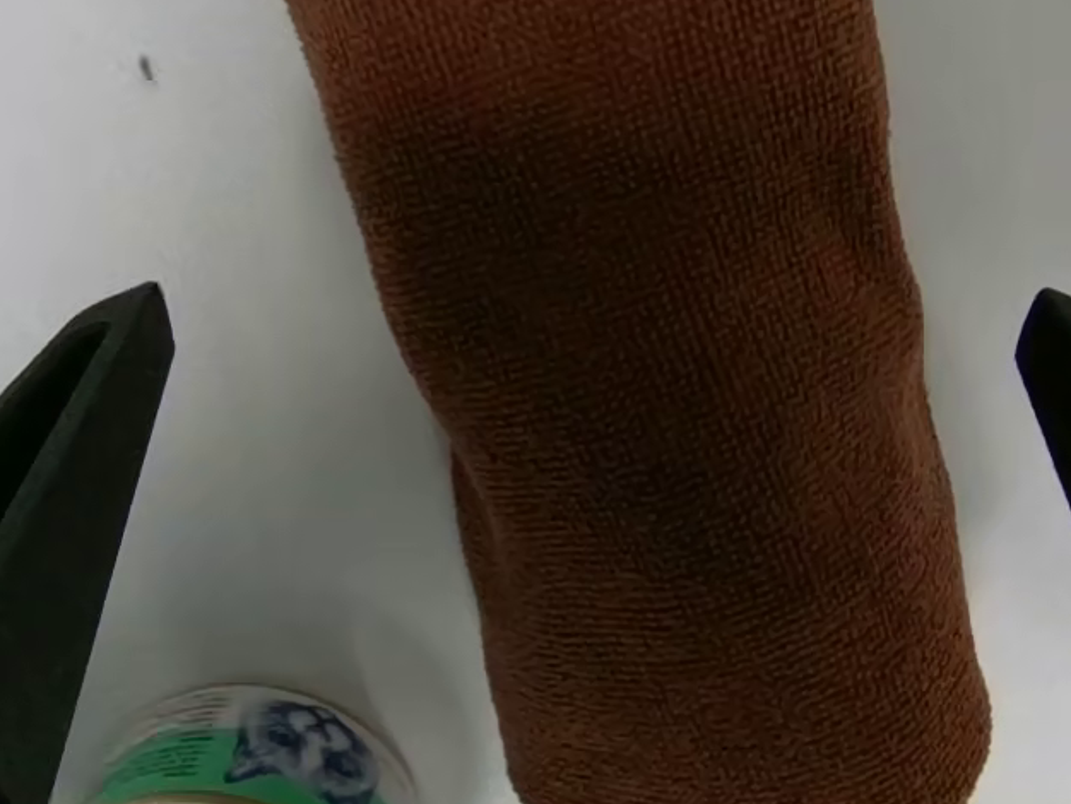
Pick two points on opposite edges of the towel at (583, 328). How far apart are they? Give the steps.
True span: about 6.0 cm
Edge pixels: (407, 364), (909, 263)
Apparent span = sqrt((909 - 407)^2 + (364 - 263)^2) = 512 px
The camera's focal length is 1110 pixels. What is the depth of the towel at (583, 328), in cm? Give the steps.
Depth = focal length * true span / apparent span = 1110 * 6.0 / 512 = 13.0 cm
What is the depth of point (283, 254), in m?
0.174
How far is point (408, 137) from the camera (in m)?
0.125
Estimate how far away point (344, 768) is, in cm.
18.0
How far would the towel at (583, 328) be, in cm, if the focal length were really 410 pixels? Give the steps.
Depth = focal length * true span / apparent span = 410 * 6.0 / 512 = 4.8 cm
